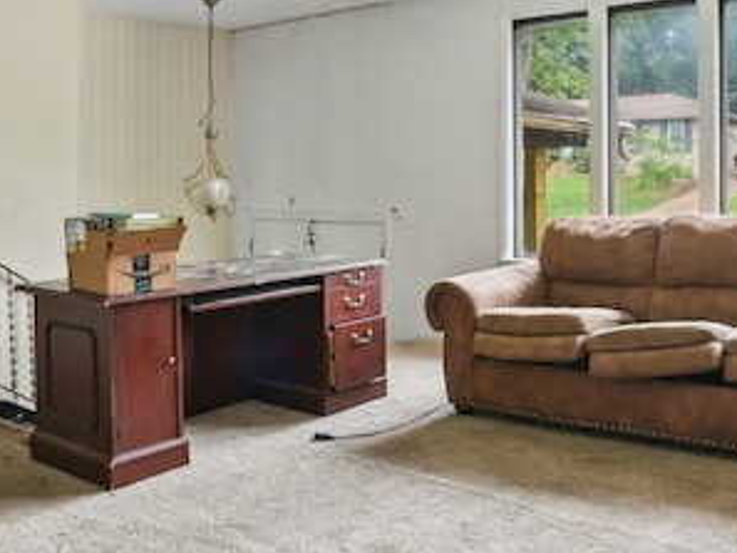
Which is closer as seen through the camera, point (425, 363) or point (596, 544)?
point (596, 544)

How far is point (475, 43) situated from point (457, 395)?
8.37 ft

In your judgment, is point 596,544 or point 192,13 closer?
point 596,544

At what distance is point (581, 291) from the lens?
4.16 metres

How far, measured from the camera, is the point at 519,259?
518cm

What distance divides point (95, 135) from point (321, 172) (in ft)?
5.32

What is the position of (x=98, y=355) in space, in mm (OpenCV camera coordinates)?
(-970, 278, 3305)

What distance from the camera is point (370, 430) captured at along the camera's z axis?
3.74 meters

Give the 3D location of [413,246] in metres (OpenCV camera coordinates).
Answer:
(0.34, -0.22, 5.78)

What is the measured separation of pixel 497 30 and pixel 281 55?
211 centimetres

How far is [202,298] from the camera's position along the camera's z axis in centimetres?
365

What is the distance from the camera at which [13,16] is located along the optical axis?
4.87 m

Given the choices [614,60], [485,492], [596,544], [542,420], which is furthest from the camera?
[614,60]

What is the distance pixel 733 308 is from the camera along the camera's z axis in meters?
3.63

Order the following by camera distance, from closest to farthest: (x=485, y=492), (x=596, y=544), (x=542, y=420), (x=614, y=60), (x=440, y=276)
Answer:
(x=596, y=544) < (x=485, y=492) < (x=542, y=420) < (x=614, y=60) < (x=440, y=276)

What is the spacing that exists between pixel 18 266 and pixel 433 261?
97.0 inches

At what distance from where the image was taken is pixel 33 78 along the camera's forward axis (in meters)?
4.95

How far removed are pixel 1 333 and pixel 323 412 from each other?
2.13m

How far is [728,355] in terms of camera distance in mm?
3028

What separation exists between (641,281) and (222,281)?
203 cm

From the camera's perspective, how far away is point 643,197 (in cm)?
461

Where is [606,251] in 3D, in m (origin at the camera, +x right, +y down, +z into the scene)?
(1.25, -0.13, 4.06)

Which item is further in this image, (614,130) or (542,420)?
(614,130)
